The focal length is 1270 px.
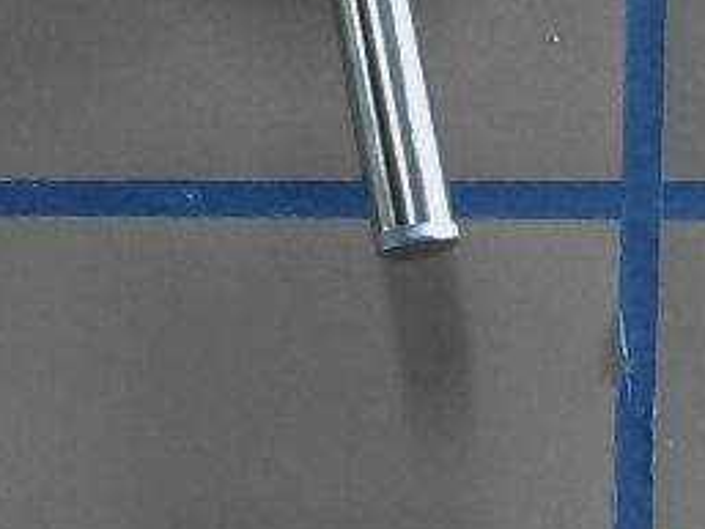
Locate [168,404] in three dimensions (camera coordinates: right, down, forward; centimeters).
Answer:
(-4.9, 3.7, 34.1)

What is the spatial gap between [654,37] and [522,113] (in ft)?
0.13

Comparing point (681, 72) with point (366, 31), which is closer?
point (366, 31)

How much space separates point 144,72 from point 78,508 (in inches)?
4.66

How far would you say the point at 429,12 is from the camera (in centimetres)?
33.4

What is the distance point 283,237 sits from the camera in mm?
338

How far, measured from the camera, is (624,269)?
1.054 feet

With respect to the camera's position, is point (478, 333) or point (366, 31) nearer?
point (366, 31)

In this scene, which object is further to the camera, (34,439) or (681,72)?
(34,439)

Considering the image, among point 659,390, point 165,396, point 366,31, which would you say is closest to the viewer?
point 366,31

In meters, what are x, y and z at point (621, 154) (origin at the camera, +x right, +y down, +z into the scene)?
(0.069, -0.028, 0.323)

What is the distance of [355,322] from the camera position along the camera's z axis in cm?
33.3

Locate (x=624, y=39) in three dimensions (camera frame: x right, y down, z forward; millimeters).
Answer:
(69, -57, 325)

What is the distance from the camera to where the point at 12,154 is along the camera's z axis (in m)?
0.35

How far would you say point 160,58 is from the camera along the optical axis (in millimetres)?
346

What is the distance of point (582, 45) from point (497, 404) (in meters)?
0.10

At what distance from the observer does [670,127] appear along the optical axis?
0.32 meters

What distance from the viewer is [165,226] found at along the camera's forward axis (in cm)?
34.4

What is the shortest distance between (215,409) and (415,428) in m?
0.05

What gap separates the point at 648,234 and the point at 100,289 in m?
0.15

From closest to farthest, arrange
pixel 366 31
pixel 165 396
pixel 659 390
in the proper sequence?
pixel 366 31 → pixel 659 390 → pixel 165 396

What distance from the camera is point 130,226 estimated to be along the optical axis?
345 millimetres
